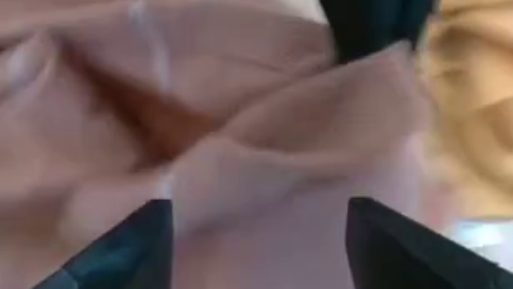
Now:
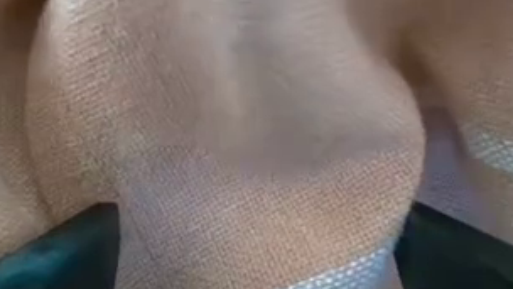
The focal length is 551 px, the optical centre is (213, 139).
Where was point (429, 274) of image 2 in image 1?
on the gripper
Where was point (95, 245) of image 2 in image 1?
on the gripper
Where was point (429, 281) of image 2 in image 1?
on the gripper
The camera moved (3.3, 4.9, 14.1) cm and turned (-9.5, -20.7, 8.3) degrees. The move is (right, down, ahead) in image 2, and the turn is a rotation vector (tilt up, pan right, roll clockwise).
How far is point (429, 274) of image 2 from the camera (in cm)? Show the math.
Same point in image 1: it moves with the camera, so can't triangulate
Estimated depth ≈ 9.3 cm
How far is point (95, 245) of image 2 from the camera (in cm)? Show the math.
Same point in image 1: it moves with the camera, so can't triangulate
Estimated depth ≈ 8.5 cm
